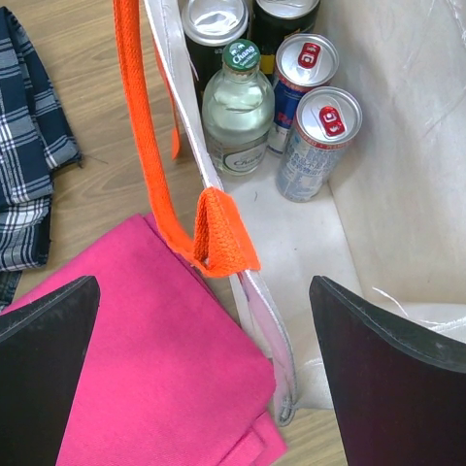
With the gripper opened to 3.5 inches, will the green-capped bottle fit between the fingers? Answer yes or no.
yes
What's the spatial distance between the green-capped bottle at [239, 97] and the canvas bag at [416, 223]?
6.5 inches
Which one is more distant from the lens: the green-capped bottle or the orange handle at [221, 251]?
the green-capped bottle
